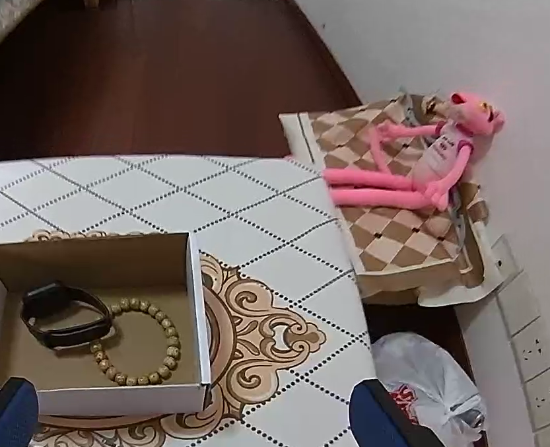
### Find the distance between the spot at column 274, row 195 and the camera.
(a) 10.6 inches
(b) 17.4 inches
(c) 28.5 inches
b

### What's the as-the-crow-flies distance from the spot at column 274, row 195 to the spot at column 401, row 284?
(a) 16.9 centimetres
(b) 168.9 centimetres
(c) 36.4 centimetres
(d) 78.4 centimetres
c

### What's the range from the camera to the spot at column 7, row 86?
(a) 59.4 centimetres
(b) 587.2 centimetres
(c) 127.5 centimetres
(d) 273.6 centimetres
c

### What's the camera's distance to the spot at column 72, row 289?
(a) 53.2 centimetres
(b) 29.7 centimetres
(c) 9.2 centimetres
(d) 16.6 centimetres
b

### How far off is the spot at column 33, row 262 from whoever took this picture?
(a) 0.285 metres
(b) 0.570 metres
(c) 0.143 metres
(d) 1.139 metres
a

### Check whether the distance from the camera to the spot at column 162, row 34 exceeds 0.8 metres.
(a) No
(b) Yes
b

